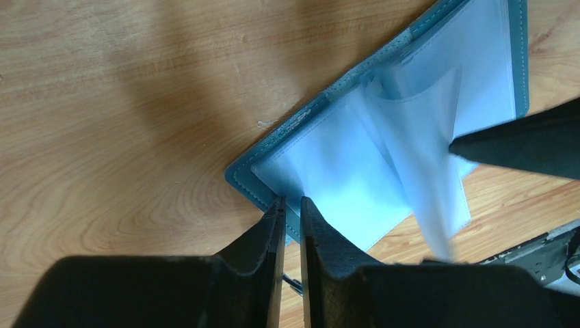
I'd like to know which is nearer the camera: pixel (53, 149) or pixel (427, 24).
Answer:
pixel (53, 149)
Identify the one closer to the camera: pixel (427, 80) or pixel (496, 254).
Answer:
pixel (427, 80)
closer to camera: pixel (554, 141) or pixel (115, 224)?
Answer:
pixel (554, 141)
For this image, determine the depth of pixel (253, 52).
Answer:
11.0 cm
